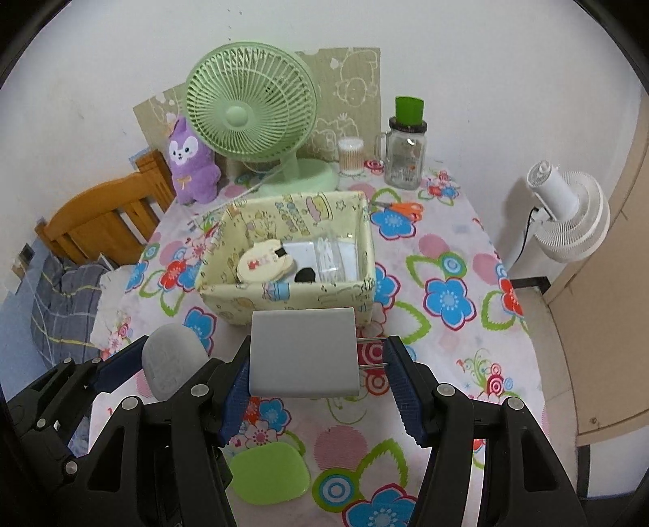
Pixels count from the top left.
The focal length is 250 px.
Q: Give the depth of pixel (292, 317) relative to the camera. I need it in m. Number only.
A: 0.104
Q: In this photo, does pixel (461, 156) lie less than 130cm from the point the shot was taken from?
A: Yes
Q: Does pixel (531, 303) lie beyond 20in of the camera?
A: Yes
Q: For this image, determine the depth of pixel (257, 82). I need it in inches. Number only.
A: 9.3
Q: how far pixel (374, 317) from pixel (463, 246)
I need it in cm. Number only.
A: 20.3
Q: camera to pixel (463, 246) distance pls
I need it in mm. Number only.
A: 367
